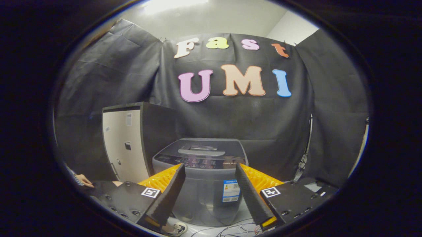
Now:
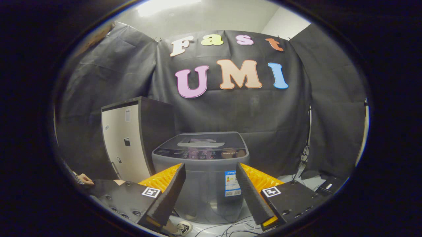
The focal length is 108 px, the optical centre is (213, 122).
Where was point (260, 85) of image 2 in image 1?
[263, 93]
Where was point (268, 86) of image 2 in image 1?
[271, 94]
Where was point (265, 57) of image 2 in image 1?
[270, 64]
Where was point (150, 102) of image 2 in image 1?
[152, 107]
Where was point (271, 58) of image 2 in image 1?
[276, 64]
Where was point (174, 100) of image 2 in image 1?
[176, 103]
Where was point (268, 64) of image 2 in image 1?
[273, 70]
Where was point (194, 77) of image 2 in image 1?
[197, 81]
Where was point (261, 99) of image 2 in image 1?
[264, 107]
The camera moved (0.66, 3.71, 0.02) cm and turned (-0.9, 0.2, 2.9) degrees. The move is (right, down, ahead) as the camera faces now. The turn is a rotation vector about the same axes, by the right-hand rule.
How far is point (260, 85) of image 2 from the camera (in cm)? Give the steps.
Same point in image 1: (263, 93)
Lens distortion: too large to triangulate
Estimated depth: about 80.2 cm
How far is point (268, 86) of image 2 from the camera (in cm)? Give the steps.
Same point in image 1: (271, 94)
Lens distortion: too large to triangulate
Estimated depth: about 80.3 cm
